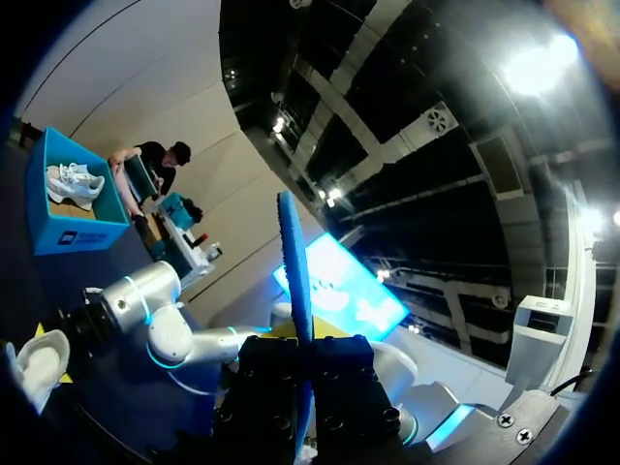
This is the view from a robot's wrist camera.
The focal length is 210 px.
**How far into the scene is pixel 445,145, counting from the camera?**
About 2.93 metres

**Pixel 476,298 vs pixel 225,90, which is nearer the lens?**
Pixel 225,90

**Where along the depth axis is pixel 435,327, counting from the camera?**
About 5.55 metres

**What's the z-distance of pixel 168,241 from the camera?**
About 1.56 metres

